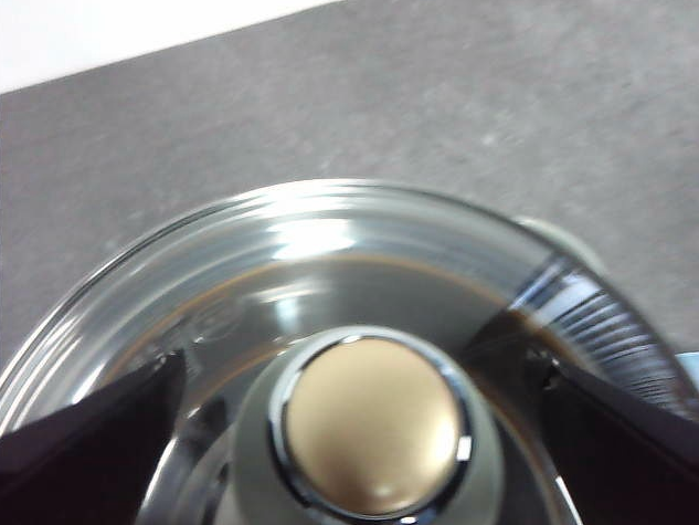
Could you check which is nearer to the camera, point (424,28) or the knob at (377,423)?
the knob at (377,423)
